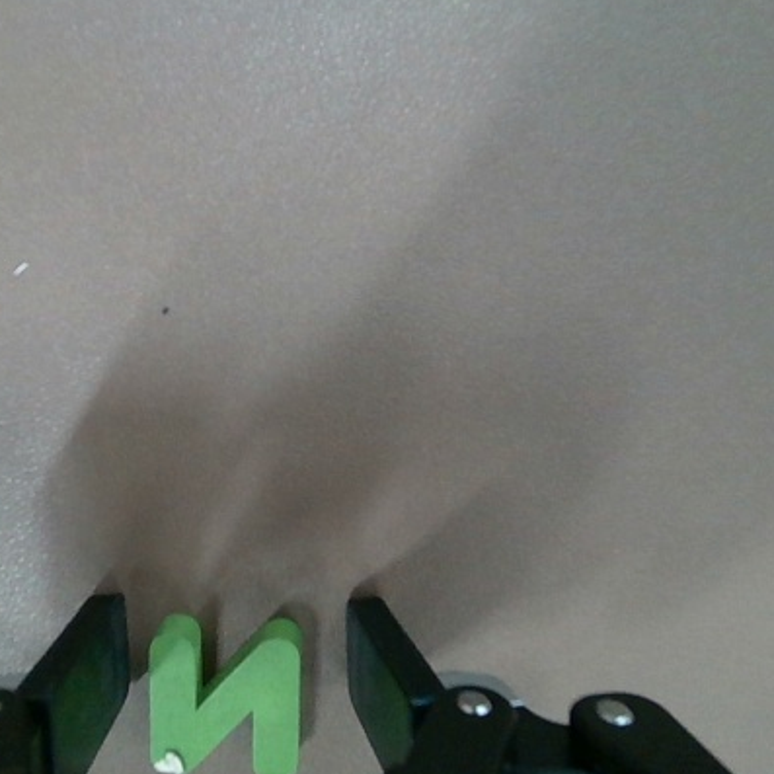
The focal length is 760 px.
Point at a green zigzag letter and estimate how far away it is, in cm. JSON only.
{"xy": [193, 716], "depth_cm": 14.8}
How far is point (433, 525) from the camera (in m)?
0.15
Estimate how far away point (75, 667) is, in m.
0.13
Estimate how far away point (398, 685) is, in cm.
11.8
